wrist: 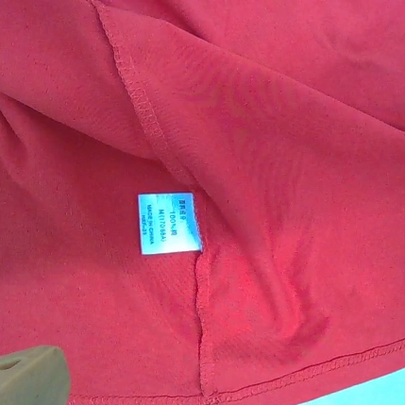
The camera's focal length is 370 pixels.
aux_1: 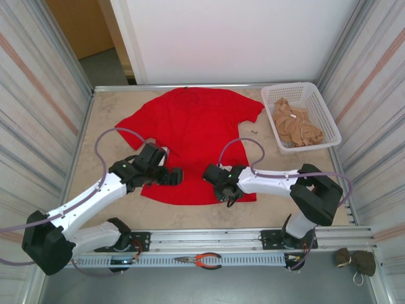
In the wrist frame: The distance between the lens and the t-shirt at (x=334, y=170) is 217 mm.
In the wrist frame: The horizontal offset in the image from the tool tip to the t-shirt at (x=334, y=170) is 57 mm right.
